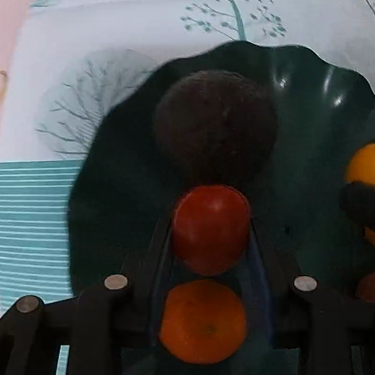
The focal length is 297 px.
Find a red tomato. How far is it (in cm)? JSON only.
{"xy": [211, 229], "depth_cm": 9.8}
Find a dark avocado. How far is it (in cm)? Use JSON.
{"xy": [214, 128], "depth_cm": 12.3}
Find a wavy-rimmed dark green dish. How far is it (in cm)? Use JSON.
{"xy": [327, 87], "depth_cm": 18.4}
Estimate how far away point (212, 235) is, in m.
0.097
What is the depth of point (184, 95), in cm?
12.7
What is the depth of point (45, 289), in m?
0.144
